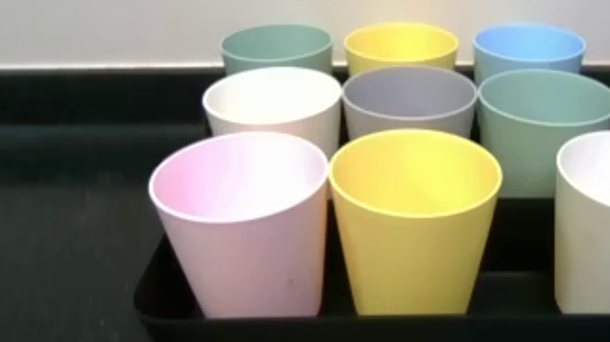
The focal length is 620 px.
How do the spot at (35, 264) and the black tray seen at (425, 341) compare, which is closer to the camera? the black tray seen at (425, 341)
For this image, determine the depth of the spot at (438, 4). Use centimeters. 45.8cm
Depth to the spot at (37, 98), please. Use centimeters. 53.9cm
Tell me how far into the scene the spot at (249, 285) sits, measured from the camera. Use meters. 0.262m
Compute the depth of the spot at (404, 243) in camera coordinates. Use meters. 0.239m
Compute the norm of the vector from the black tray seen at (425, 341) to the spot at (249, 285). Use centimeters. 7.8cm
